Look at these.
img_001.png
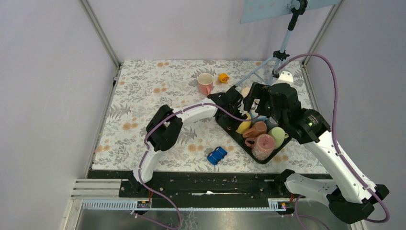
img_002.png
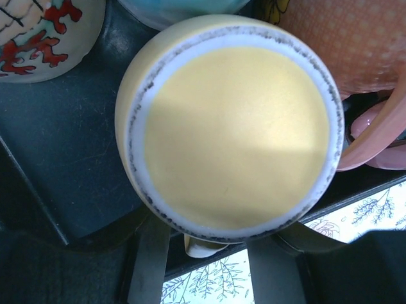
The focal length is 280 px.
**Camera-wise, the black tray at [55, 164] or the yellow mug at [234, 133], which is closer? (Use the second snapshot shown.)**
yellow mug

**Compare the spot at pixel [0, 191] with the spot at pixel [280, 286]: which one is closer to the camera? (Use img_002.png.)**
spot at pixel [280, 286]

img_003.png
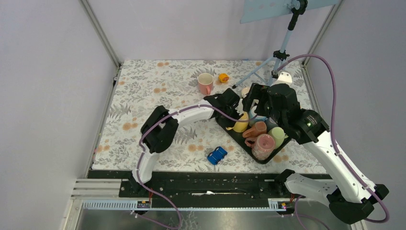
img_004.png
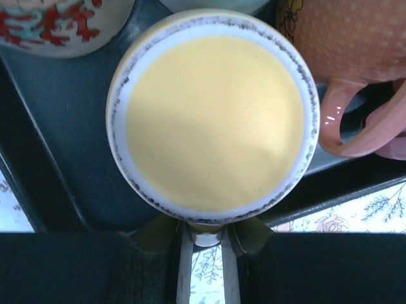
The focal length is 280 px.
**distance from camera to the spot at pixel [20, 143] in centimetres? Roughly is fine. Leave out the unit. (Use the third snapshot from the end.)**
16

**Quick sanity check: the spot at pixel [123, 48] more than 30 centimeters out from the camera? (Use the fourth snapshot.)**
nope

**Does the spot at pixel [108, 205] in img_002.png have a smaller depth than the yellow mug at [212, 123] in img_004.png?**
nope

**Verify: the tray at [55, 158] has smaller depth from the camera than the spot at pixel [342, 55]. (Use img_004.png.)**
nope

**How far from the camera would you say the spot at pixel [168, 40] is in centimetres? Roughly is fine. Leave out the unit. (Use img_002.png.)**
7

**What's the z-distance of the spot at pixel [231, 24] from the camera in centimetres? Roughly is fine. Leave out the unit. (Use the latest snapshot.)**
7

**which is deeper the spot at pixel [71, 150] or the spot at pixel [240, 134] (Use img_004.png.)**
spot at pixel [71, 150]

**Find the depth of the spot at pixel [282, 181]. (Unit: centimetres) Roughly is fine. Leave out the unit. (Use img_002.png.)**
7

